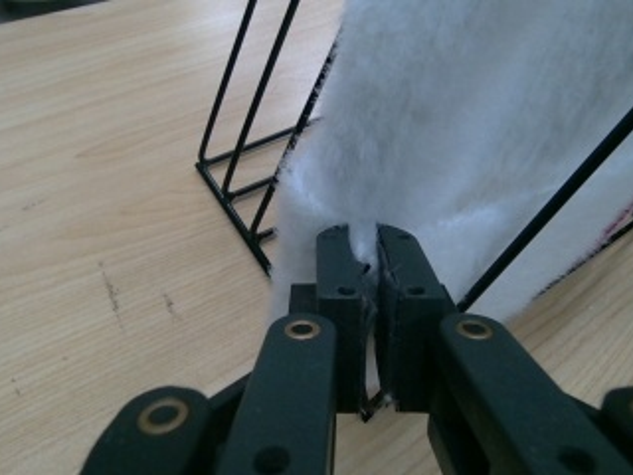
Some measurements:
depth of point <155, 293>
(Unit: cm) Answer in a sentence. The camera is 19.4 centimeters from point <155, 293>.
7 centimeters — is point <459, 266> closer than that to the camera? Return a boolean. false
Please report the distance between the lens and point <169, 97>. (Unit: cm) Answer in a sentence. It's about 28.1 centimeters away.
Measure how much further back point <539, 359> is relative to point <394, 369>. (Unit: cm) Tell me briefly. 10.3 centimeters, approximately.
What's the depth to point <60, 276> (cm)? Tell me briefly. 19.8 centimeters.
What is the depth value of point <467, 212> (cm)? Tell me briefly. About 12.2 centimeters from the camera.
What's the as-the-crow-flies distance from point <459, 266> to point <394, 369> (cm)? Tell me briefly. roughly 6.3 centimeters
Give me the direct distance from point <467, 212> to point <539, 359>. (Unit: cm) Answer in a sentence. I'd say 9.8 centimeters.
